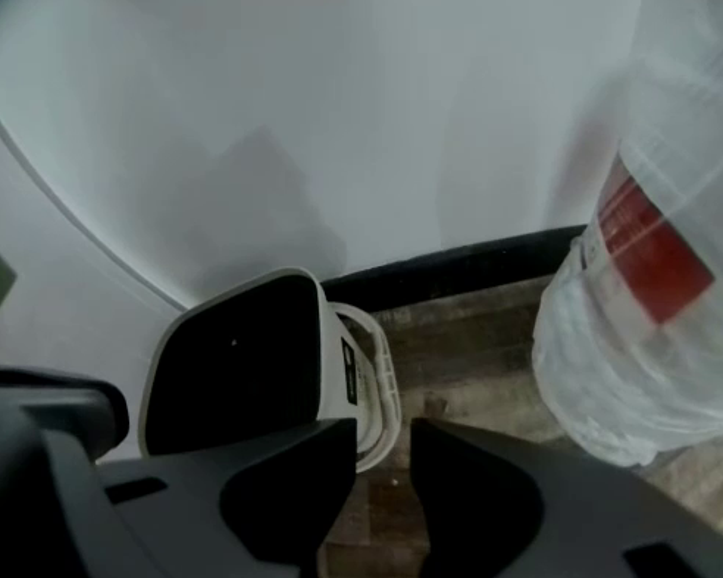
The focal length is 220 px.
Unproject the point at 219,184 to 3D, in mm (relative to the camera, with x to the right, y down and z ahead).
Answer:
(-154, -115, 212)

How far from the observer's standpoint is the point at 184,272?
307 mm

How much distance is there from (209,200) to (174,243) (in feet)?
0.339

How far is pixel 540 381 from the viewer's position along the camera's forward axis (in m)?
0.214

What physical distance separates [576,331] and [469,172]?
0.195 metres

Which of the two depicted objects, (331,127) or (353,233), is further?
(353,233)

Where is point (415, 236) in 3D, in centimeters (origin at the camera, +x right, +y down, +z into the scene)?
(6.6, -6.7, 27.0)

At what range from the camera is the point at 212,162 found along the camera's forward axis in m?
0.192

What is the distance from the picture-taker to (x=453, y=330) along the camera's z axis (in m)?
0.331

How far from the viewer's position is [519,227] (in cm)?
24.6

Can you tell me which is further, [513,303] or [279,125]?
[513,303]

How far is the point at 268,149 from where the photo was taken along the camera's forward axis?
189 millimetres

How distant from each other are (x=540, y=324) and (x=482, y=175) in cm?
19.8

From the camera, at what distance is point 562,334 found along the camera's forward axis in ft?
0.604

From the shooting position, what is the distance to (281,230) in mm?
262

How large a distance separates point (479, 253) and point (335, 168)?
212mm

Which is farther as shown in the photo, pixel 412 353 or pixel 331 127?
pixel 412 353
